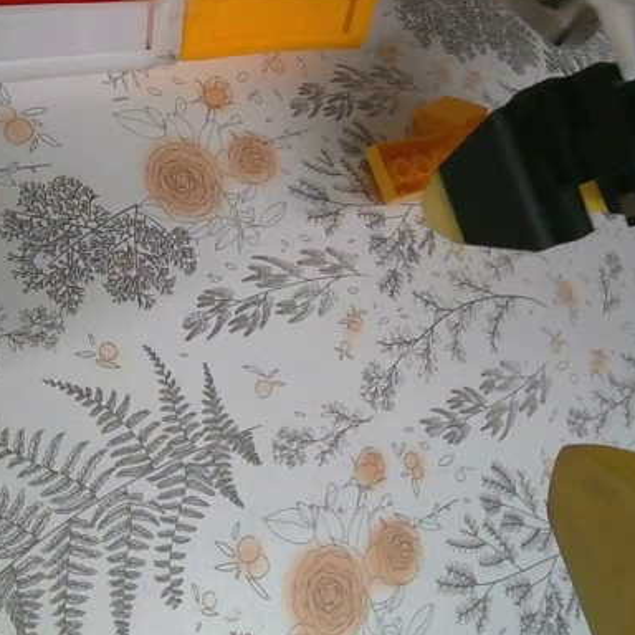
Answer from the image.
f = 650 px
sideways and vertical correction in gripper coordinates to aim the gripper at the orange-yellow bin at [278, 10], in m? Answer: 0.019 to the right, 0.036 up
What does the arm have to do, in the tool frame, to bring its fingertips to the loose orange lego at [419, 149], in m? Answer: 0.102 to the right, 0.040 down, 0.282 forward
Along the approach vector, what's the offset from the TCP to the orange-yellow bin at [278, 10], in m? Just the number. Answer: 0.265
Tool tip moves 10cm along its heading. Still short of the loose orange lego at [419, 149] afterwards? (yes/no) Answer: yes
